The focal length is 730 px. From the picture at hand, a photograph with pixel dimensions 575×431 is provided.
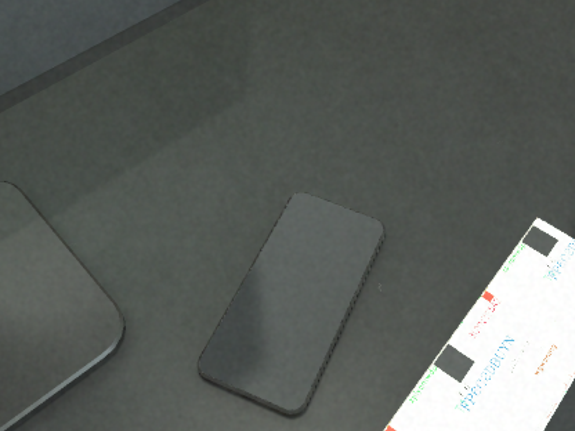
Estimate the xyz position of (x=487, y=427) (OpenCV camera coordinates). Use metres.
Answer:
(0.103, 0.110, 0.373)

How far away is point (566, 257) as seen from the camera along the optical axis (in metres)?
0.427

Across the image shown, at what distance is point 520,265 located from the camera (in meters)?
0.424

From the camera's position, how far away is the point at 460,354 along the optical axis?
395mm

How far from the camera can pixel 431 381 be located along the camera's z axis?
1.268 feet

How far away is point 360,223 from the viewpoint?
1.673ft

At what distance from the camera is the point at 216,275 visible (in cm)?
49.8

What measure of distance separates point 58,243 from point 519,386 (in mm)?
310

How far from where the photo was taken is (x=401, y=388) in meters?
0.452

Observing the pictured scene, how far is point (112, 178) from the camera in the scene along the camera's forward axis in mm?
544

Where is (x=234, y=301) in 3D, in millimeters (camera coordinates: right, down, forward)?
(-34, 56, 478)
